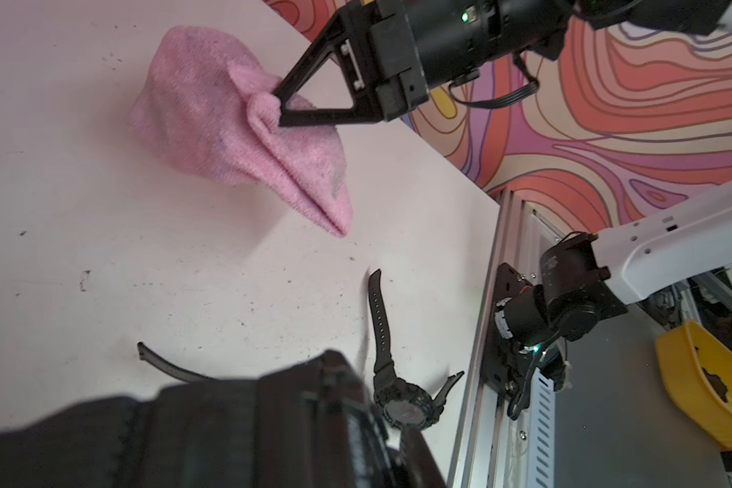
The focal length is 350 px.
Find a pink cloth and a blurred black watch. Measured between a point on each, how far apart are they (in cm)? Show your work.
Pink cloth: pixel (204, 119), depth ≈ 24.8 cm
Blurred black watch: pixel (163, 362), depth ≈ 24.8 cm
Offset in the image plane ≈ 16.7 cm
Depth offset = 24.8 − 24.8 = 0.0 cm
Distance = √(offset in the image plane² + depth offset²) = √(16.7² + 0.0²) = 16.7 cm
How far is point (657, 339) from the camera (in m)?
0.631
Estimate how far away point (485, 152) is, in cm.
65.3
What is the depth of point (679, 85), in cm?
48.7
